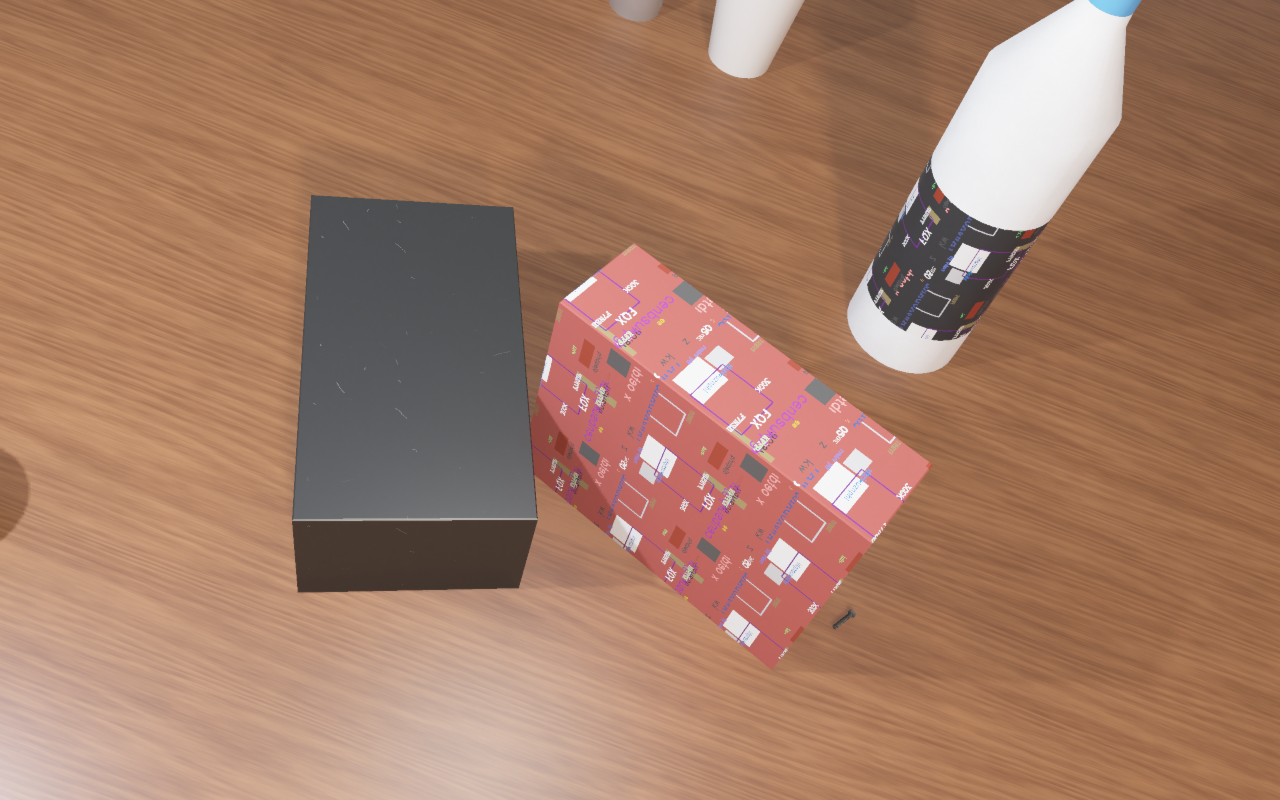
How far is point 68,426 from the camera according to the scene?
0.67 m

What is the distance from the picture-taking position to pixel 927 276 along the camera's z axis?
765 millimetres

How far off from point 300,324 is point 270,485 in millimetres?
124

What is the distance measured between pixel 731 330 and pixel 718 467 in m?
0.07

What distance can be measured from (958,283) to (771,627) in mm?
274

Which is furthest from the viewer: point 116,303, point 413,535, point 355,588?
point 116,303

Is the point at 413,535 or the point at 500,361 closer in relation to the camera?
the point at 413,535

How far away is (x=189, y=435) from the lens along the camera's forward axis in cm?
68.6

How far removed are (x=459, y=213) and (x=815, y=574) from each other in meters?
0.32

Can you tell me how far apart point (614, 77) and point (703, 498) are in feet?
1.58

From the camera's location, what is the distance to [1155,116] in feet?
3.61

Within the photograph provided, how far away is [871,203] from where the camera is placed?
94.0 cm

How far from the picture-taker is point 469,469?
0.61m

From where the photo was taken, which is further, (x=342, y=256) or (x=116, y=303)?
(x=116, y=303)

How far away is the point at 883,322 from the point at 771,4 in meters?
0.30

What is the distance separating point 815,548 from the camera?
1.897 feet

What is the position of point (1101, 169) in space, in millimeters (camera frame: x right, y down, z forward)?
(423, -211, 1033)

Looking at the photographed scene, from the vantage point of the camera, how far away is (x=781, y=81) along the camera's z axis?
100.9 cm

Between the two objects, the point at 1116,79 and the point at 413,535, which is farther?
the point at 1116,79

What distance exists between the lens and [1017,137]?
664 millimetres

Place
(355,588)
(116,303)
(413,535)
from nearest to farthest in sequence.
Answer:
1. (413,535)
2. (355,588)
3. (116,303)

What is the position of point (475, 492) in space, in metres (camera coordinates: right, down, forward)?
(-0.088, 0.050, 0.606)

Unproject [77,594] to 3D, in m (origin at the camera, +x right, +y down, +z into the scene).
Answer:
(-0.308, 0.106, 0.617)
